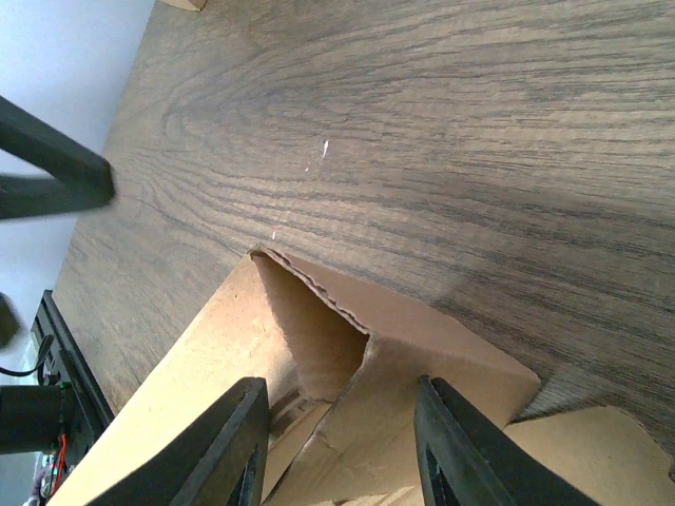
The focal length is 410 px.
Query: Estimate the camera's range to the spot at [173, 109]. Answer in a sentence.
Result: Looking through the camera, the spot at [173, 109] is about 44.5 centimeters away.
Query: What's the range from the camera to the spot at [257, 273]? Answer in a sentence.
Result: The estimated depth of the spot at [257, 273] from the camera is 11.0 centimeters.
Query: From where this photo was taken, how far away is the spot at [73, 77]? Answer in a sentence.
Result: The distance between the lens and the spot at [73, 77] is 60.8 centimeters.
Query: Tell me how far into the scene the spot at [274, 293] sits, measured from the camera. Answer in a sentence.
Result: From where the picture was taken, the spot at [274, 293] is about 10.7 centimeters away.
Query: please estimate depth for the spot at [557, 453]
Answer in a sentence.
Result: The range from the camera to the spot at [557, 453] is 13.0 centimeters.
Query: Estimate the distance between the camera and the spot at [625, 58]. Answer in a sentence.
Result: The estimated depth of the spot at [625, 58] from the camera is 14.4 centimeters.
